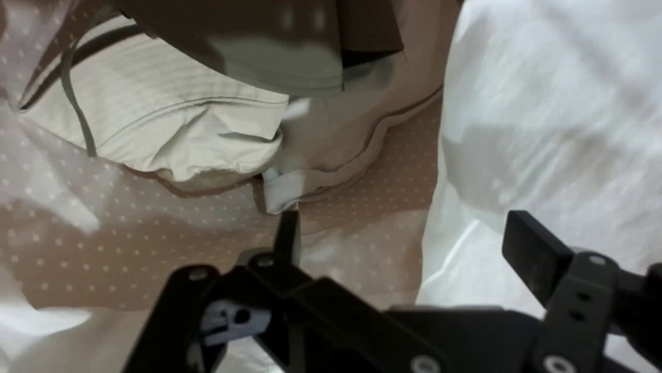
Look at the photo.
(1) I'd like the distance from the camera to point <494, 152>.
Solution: 17.3 cm
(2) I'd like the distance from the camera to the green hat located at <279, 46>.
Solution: 25.9 cm
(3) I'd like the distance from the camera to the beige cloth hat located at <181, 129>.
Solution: 32.1 cm
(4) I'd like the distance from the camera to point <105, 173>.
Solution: 33.6 cm
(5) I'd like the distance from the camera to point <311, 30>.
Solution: 26.0 cm
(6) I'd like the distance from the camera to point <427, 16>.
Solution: 31.8 cm
